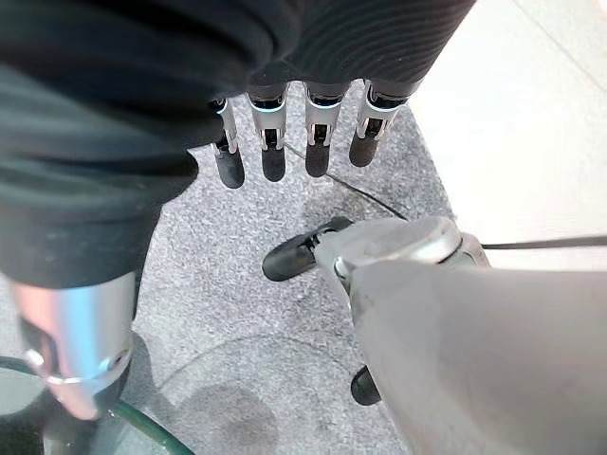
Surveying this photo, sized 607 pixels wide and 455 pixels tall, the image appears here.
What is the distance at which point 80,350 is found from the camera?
10.0 centimetres

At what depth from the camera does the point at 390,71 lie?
0.08 metres

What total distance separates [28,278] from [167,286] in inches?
23.41

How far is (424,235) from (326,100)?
0.410ft

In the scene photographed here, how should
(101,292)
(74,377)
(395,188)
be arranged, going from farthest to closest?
(395,188) > (74,377) > (101,292)

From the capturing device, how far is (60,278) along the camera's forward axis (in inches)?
3.04

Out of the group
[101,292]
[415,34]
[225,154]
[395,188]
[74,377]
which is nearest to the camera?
[415,34]

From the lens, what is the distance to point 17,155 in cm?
5.4

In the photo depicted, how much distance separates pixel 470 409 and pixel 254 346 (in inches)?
23.05

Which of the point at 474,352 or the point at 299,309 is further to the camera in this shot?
the point at 299,309

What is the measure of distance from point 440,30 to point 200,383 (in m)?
0.72

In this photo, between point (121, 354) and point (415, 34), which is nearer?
point (415, 34)

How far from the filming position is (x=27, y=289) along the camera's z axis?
0.08 meters

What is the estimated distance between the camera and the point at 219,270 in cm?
63.0

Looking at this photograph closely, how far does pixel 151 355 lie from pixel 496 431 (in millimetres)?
683

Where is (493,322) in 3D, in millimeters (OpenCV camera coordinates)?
(78, 30, 116)

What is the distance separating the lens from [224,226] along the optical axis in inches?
24.45

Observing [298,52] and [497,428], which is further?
[497,428]

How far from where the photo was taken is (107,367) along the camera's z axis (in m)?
0.12

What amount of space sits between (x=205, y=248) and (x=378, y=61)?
58.9cm

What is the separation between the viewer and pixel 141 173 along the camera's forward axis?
52 mm

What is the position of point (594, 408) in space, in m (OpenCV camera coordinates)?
(0.081, 0.044, 0.080)

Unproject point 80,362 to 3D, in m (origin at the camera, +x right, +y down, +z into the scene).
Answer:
(-0.071, 0.041, 0.104)
